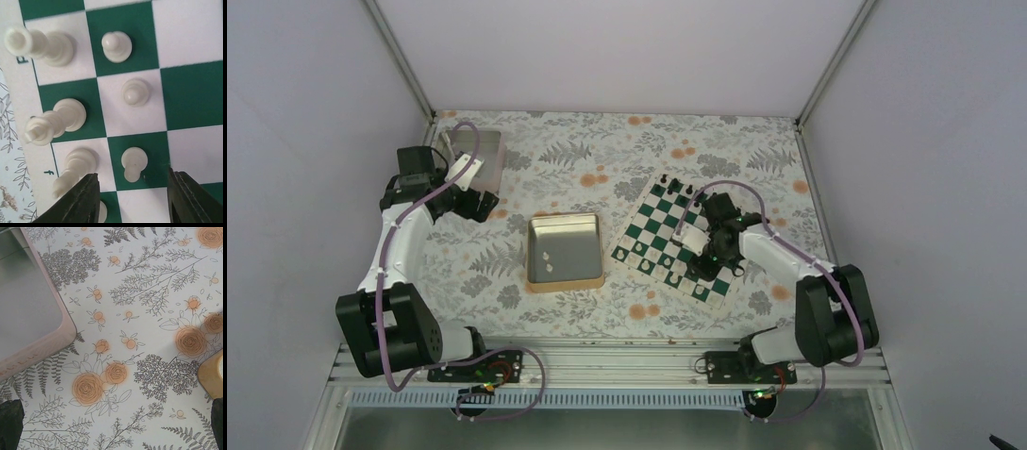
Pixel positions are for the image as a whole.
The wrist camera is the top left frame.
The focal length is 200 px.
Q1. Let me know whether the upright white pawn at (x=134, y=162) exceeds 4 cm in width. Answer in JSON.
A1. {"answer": false}

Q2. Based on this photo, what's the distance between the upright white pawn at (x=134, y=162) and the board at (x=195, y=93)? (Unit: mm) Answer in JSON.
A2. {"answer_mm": 53}

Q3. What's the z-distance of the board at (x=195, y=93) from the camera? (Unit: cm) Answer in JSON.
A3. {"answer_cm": 11.5}

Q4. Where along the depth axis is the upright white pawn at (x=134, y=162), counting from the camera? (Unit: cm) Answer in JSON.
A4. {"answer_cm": 11.5}

